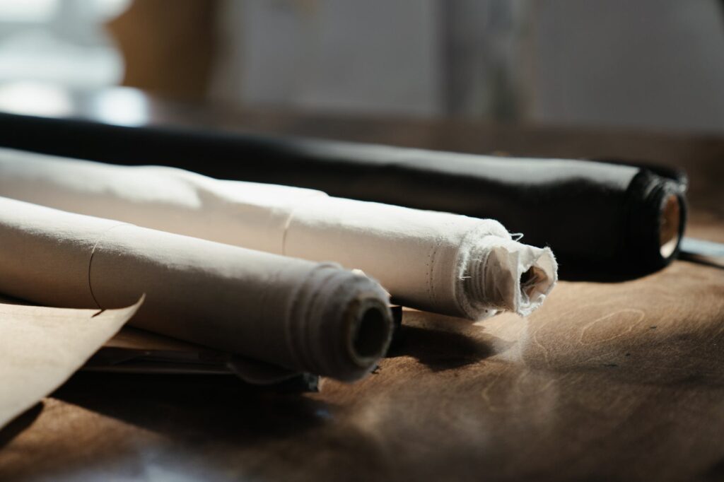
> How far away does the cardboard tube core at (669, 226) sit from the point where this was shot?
Roughly 75.6 cm
